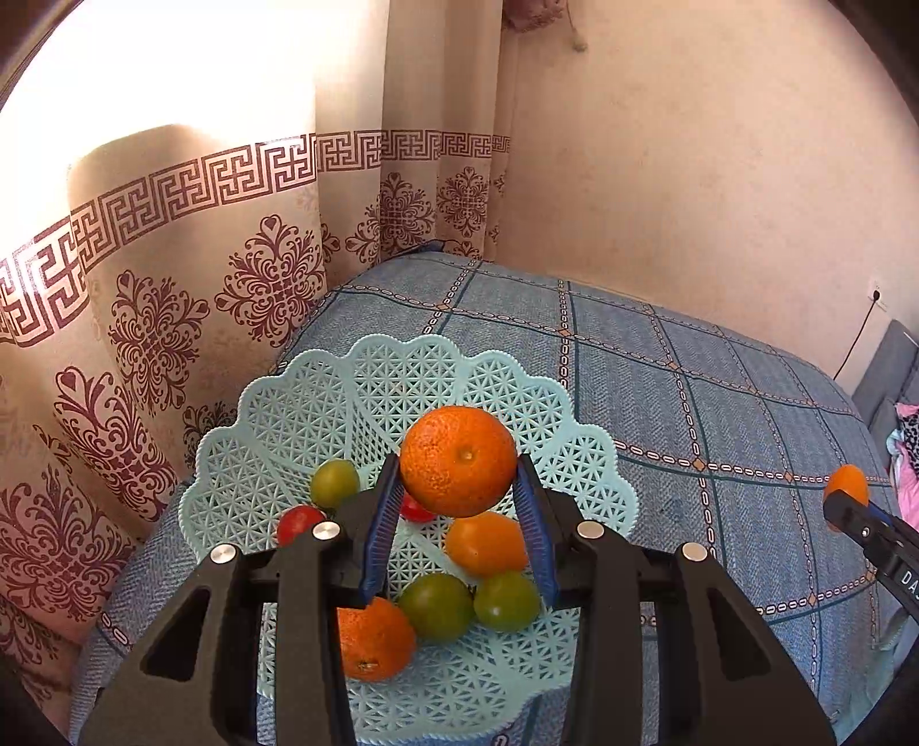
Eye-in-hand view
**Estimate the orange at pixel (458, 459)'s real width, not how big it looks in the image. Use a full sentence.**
The real-world width of the orange at pixel (458, 459) is close to 36 mm.

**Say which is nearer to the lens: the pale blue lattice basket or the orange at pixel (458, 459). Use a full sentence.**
Checking the pale blue lattice basket against the orange at pixel (458, 459), the one with less depth is the orange.

